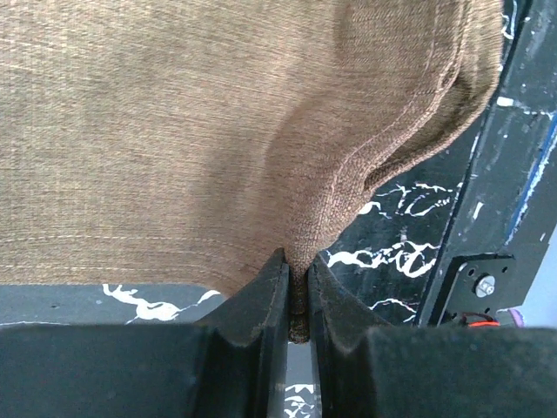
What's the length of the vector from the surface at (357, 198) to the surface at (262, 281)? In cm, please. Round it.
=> Close to 5 centimetres.
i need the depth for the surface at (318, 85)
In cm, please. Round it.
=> Roughly 17 centimetres.
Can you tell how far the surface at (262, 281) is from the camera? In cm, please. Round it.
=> It's about 11 centimetres away.
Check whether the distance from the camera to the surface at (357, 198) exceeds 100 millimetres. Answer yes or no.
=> yes
